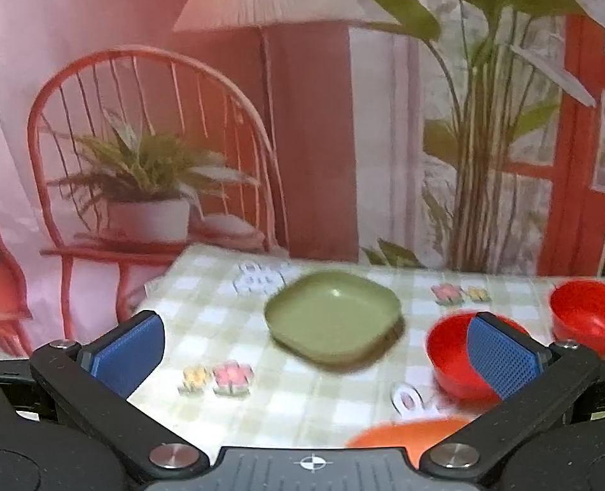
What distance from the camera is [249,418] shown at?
1.440 ft

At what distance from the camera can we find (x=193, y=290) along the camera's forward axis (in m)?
0.635

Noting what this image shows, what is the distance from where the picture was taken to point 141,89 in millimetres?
588

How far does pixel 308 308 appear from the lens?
557 millimetres

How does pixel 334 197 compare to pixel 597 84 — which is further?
pixel 334 197

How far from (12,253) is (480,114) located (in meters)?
0.822

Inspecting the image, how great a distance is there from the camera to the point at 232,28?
52.8 centimetres

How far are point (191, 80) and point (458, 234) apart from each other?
42.6cm

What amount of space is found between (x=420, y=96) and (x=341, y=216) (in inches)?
8.32

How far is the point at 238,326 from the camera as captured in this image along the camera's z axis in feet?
1.848

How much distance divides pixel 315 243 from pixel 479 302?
0.868ft

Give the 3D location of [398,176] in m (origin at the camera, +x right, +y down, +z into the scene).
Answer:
(0.129, -0.091, 0.624)

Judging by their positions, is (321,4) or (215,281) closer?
(321,4)

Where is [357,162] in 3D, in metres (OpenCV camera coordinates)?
(0.073, -0.110, 0.622)

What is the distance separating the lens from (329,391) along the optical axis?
1.536 feet

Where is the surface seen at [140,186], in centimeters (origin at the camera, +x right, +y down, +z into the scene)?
(-24.6, -8.6, 68.7)

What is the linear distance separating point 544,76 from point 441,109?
141mm

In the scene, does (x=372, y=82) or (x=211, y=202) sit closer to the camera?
(x=372, y=82)

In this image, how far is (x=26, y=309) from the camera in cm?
84.5

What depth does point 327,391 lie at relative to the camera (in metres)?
0.468

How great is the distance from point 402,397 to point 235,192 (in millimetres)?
379
